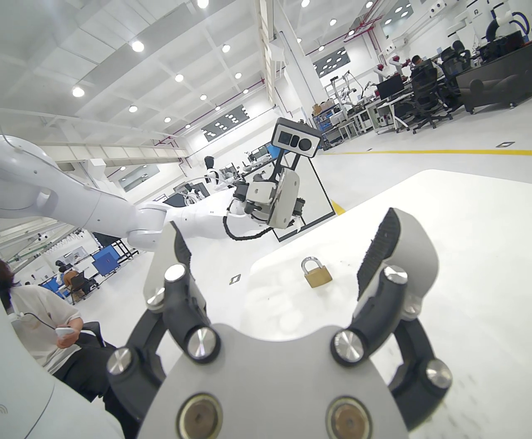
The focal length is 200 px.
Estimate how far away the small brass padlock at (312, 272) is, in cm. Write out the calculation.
Real size ≈ 4.4 cm
Opposite edges: (304, 277), (324, 266)
Apparent size = √((324 - 304)² + (277 - 266)²) = 23 px
Distance from the camera = focal length · real size / apparent size = 200 · 4.4 / 23 = 38.3 cm
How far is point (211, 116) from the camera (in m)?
5.789
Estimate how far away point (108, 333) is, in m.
2.312
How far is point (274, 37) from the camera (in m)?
4.573
